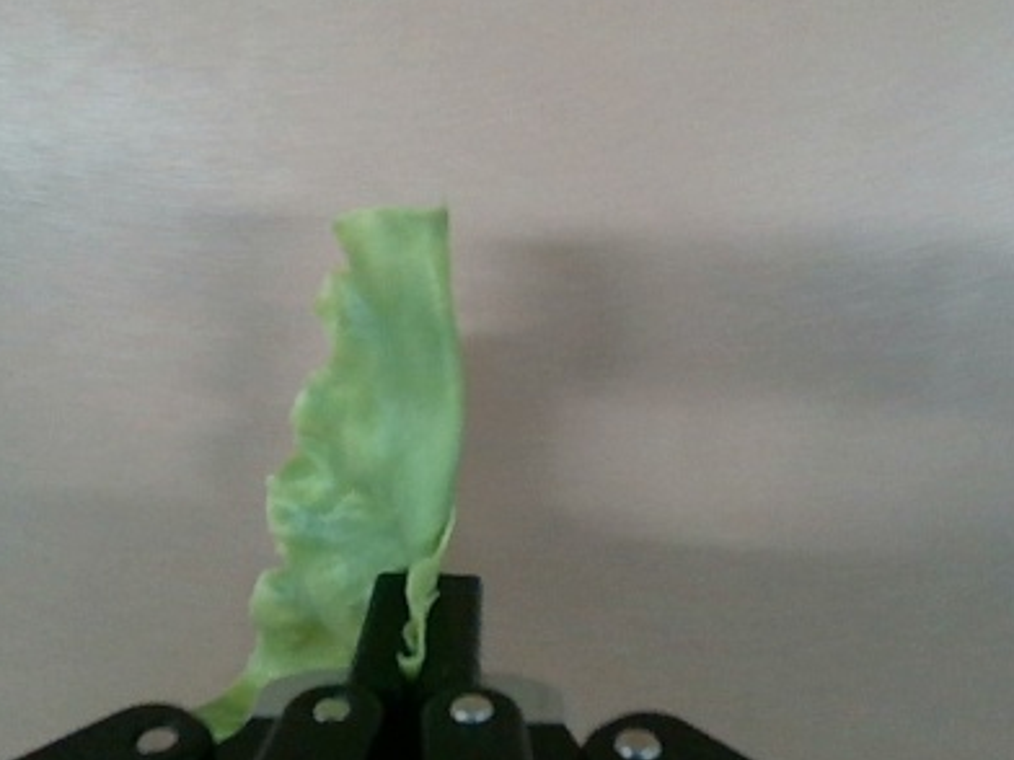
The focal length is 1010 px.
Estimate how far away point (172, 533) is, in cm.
19.6
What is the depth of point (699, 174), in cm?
19.4
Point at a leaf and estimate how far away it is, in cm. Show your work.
Position in the image: (381, 432)
Endpoints: (286, 461), (453, 508)
Apparent span = √((453 - 286)² + (508 - 461)²) = 173 px
Real span ≈ 2.8 cm
Distance from the camera = focal length · real span / apparent span = 1010 · 2.8 / 173 = 16.3 cm
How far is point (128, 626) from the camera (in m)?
0.196
